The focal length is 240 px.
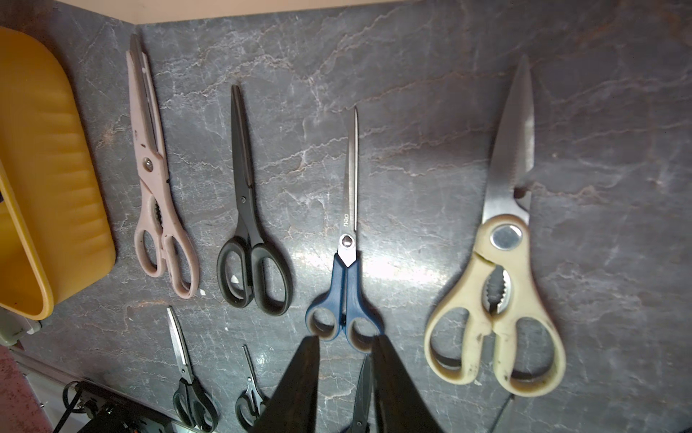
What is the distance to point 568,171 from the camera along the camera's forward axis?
130 mm

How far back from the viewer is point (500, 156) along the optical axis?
0.131 m

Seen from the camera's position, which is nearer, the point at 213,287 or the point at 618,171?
the point at 618,171

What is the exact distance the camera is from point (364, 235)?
6.97 inches

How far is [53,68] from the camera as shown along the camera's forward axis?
0.205 metres

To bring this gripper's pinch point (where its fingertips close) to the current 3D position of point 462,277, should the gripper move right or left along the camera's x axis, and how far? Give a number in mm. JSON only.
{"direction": "right", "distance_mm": 79}

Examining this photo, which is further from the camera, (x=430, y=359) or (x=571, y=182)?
(x=430, y=359)

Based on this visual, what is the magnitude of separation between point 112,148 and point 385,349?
0.288 m

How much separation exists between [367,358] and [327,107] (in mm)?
189

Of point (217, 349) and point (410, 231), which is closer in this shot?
point (410, 231)

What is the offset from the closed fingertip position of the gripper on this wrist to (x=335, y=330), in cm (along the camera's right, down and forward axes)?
(-0.5, 4.0, 10.5)

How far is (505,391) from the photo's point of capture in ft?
0.594

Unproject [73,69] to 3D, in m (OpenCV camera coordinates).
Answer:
(-0.235, -0.117, 0.212)

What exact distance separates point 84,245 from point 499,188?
35.2 centimetres

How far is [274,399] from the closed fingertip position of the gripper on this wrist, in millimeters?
36

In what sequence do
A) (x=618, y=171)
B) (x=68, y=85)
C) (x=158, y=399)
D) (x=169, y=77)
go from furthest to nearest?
(x=158, y=399) > (x=68, y=85) > (x=169, y=77) > (x=618, y=171)

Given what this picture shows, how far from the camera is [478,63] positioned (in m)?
0.128

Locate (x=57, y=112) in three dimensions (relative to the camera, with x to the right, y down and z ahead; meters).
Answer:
(-0.242, -0.080, 0.206)

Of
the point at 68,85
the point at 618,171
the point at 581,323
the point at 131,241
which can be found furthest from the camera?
the point at 131,241

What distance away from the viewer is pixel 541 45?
118 mm

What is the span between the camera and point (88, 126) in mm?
228

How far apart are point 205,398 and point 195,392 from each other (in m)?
0.016

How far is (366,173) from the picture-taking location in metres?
0.162

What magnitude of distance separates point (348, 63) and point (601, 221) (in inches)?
6.47

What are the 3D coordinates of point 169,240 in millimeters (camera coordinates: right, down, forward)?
(-163, 24, 230)

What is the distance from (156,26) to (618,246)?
1.064 feet

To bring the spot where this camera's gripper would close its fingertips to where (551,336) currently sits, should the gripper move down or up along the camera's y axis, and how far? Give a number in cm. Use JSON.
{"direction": "down", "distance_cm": 1.9}
